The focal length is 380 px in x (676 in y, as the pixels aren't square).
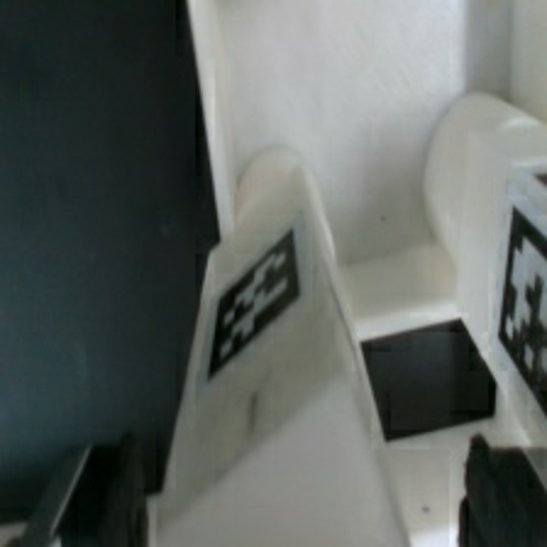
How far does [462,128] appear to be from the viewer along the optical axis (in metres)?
0.125

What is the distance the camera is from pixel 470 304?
11.6 cm

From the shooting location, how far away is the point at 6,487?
0.163 meters

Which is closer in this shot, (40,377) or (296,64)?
(296,64)

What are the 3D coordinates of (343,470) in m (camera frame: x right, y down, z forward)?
(0.008, 0.015, 0.050)

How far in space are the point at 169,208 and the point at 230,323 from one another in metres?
0.071

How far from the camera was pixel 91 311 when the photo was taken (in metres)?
0.147

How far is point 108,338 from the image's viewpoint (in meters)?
0.150

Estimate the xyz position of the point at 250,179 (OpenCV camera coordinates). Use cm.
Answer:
(-0.9, -1.7, 13.0)

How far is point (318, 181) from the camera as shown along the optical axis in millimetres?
139

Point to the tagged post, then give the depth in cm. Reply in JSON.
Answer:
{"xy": [264, 343], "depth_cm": 6.4}

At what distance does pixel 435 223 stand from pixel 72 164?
0.419 feet

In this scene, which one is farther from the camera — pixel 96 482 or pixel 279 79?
pixel 279 79

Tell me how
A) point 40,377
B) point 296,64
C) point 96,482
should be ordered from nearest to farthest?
point 96,482
point 296,64
point 40,377

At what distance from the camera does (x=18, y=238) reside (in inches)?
5.48

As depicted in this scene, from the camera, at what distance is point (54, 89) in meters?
0.128

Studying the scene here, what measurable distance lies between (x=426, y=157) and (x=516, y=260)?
50mm
